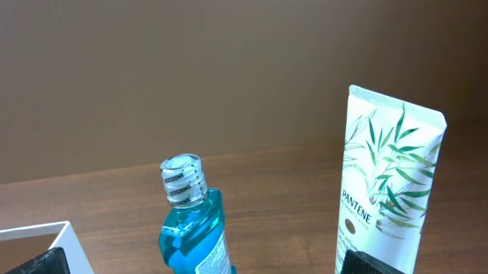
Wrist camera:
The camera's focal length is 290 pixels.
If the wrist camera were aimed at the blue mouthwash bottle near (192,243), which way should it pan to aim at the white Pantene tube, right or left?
Right
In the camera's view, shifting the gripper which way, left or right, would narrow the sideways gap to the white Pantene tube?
Right
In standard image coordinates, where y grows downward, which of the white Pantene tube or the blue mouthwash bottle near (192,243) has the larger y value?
The blue mouthwash bottle
